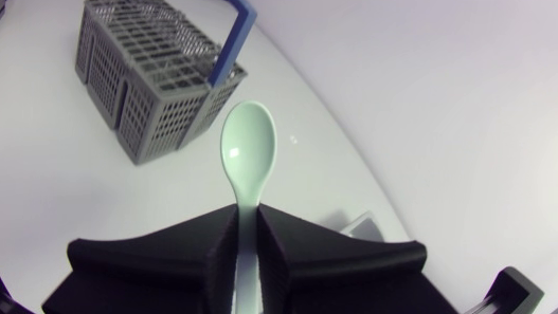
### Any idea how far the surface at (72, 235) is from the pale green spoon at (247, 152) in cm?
21.1 centimetres

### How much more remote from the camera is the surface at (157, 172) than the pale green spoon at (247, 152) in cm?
16.6 centimetres

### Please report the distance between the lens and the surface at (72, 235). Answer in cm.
16.2 centimetres

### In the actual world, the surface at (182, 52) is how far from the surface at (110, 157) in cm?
15.4 centimetres

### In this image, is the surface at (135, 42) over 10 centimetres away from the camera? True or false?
true

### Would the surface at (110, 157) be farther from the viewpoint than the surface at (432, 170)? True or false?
false

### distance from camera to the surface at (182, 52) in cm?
24.5 centimetres

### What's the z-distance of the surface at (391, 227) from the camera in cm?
55.9 centimetres

